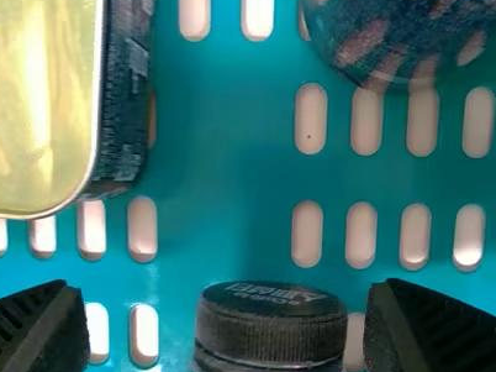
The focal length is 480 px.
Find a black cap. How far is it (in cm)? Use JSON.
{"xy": [274, 338], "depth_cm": 11.2}
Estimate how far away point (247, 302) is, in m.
0.12
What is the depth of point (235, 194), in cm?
16.3
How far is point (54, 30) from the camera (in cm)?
10.6
